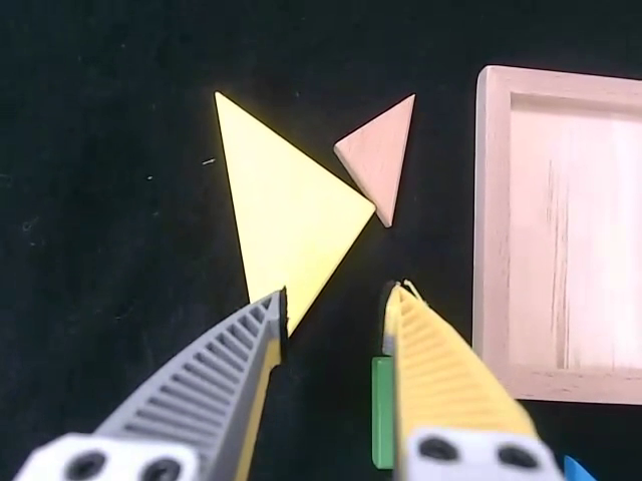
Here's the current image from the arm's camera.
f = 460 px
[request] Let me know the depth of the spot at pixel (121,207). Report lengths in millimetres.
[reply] Its depth is about 155 millimetres.
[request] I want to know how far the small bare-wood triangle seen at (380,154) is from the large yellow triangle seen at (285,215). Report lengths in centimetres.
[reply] That's roughly 4.2 centimetres.
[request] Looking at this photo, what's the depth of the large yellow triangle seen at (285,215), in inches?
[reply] Estimated at 6.2 inches.
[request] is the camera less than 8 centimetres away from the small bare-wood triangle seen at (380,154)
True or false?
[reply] false
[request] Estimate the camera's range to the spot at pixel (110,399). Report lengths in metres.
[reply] That's 0.148 metres.
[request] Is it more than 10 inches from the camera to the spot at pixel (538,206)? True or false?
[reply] false
